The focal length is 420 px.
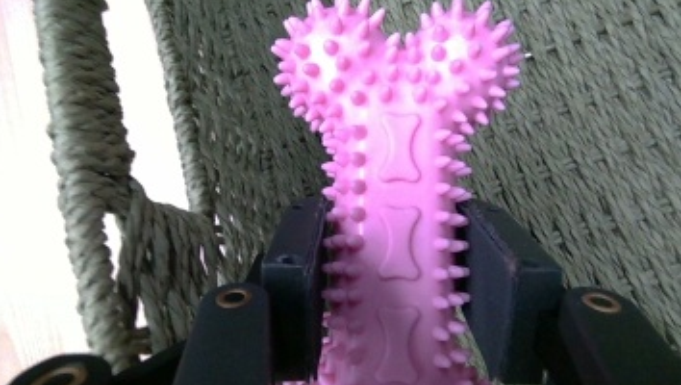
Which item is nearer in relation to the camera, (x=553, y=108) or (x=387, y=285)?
(x=387, y=285)

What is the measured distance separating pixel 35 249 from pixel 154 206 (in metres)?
0.18

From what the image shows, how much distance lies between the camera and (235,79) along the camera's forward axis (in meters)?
0.20

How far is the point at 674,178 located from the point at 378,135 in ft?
0.49

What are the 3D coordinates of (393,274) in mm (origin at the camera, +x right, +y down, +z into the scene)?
(9, 14, 74)

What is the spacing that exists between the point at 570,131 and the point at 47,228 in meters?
0.27

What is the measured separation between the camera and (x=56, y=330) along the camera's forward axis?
22.2 cm

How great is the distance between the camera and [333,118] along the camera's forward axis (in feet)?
0.27

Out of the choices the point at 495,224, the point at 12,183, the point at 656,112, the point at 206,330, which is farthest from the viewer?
the point at 12,183

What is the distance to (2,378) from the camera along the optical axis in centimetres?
22.6

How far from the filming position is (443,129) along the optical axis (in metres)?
0.08

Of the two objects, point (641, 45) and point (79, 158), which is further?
point (641, 45)

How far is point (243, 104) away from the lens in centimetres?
19.7

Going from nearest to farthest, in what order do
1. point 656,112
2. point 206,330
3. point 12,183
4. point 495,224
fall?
point 206,330 < point 495,224 < point 656,112 < point 12,183

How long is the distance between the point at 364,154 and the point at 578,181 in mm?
130

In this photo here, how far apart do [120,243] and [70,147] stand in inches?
0.84

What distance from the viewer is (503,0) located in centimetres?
18.6

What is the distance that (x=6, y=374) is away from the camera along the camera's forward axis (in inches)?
8.87

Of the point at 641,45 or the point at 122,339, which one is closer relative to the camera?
the point at 122,339

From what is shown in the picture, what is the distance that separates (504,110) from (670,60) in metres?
0.07

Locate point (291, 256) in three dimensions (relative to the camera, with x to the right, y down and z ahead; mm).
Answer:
(-8, 11, 70)

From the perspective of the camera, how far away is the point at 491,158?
17.8cm

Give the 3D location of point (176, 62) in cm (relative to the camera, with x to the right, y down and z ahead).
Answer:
(-5.4, -4.3, 14.0)
